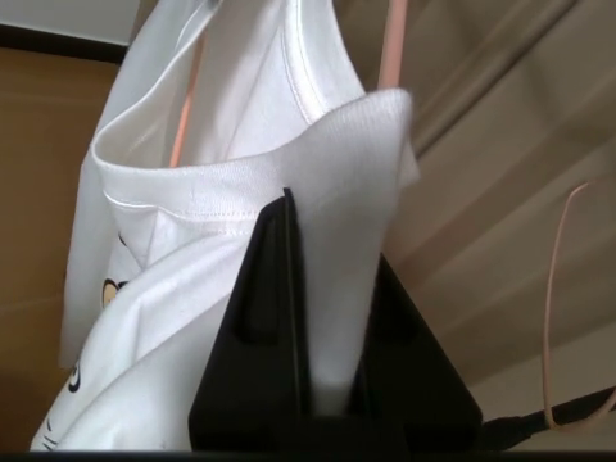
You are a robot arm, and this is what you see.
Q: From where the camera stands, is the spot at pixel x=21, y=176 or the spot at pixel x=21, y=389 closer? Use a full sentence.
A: Between the spot at pixel x=21, y=176 and the spot at pixel x=21, y=389, the one more in the foreground is the spot at pixel x=21, y=389.
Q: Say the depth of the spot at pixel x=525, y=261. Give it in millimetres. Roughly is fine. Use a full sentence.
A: From where the picture was taken, the spot at pixel x=525, y=261 is about 755 millimeters away.
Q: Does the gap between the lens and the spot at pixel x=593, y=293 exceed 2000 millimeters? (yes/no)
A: no
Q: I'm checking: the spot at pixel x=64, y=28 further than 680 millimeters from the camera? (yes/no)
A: yes
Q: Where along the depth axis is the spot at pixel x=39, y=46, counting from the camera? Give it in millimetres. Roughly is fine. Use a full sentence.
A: The spot at pixel x=39, y=46 has a depth from the camera of 1444 millimeters.
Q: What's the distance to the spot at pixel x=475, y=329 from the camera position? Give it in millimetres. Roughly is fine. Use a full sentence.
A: The camera's distance to the spot at pixel x=475, y=329 comes out to 833 millimeters.
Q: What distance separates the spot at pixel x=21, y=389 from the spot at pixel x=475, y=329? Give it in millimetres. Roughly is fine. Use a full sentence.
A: A straight line from the spot at pixel x=21, y=389 to the spot at pixel x=475, y=329 would be 995 millimeters long.
